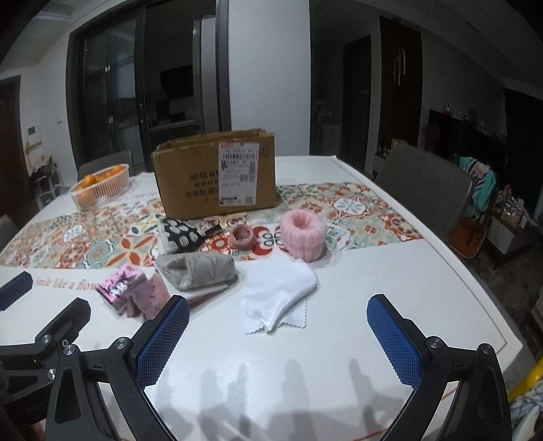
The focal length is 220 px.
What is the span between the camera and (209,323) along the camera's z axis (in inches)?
8.75

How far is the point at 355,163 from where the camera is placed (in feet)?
10.20

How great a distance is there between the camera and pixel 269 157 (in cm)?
39.8

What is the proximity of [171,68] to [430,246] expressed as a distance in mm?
3998

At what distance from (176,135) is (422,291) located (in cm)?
370.6

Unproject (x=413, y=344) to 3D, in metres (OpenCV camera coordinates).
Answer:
(0.053, 0.045, 0.058)

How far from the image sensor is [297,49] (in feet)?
3.95

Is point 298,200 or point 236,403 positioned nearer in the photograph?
point 236,403

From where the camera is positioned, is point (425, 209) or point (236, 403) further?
point (425, 209)

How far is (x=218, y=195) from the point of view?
412 millimetres

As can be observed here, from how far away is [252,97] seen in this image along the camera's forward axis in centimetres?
137.9

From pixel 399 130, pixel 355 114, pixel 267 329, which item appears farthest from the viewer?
pixel 355 114

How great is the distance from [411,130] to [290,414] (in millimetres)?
3095

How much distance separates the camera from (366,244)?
34.1 cm

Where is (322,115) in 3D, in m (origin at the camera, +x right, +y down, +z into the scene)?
(0.863, -1.819, 3.379)

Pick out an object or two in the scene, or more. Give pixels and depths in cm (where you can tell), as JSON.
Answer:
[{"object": "fluffy pink band", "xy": [302, 233]}, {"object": "open box", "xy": [218, 177], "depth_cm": 39.4}, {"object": "white cloth", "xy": [278, 289], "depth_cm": 26.2}, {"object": "grey cloth", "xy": [200, 270], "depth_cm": 24.1}]

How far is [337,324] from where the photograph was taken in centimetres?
21.6

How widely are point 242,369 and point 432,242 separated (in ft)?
1.26
